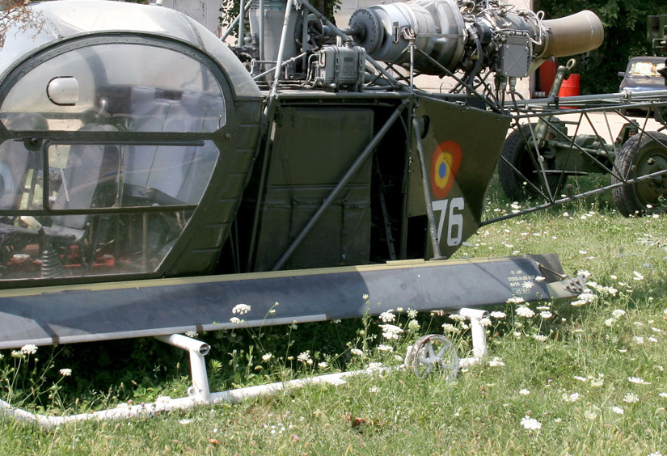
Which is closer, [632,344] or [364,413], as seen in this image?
[364,413]

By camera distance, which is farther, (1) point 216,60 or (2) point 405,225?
(2) point 405,225

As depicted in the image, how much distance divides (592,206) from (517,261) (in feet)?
15.0

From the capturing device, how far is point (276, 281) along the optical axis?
529 cm

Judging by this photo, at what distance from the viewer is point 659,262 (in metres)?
7.73

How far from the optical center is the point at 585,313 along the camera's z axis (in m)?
6.34

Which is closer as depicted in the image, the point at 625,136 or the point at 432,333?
the point at 432,333

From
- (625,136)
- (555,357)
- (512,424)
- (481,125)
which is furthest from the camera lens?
(625,136)

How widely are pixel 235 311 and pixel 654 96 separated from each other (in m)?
4.33

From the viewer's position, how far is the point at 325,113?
226 inches

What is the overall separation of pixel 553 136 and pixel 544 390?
616 centimetres

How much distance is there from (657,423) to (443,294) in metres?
1.38

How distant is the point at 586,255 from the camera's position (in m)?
8.06

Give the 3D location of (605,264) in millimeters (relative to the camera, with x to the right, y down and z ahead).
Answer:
(1978, 266, 7693)

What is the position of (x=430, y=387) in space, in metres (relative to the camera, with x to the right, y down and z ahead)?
(0.45, 0.73, 4.91)

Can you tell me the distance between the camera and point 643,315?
20.9ft

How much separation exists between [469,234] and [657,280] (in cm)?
147

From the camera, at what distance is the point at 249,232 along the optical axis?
5.78 metres

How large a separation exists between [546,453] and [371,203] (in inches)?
90.0

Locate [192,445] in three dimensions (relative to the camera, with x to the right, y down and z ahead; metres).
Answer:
(-0.58, 0.88, 4.38)

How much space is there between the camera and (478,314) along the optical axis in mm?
5446

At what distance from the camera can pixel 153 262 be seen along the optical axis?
5174mm

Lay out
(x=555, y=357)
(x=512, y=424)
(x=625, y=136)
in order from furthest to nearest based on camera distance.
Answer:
(x=625, y=136) → (x=555, y=357) → (x=512, y=424)
